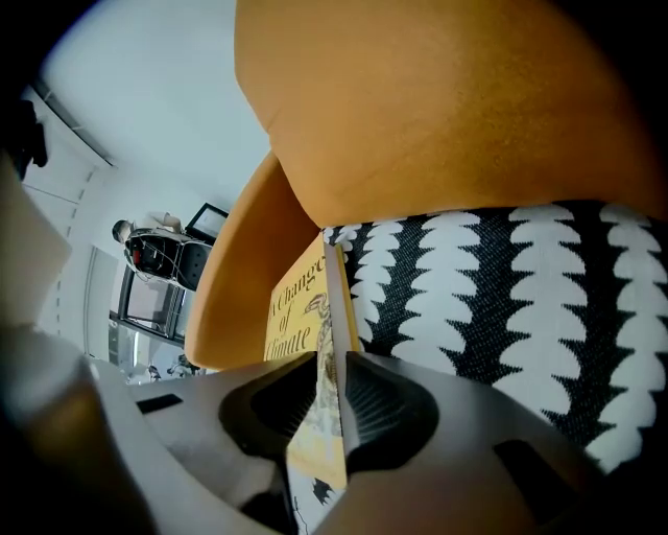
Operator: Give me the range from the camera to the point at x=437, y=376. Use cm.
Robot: 5.4 cm.
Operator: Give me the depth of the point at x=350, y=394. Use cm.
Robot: 9.0 cm.
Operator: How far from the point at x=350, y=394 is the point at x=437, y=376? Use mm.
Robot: 63 mm.
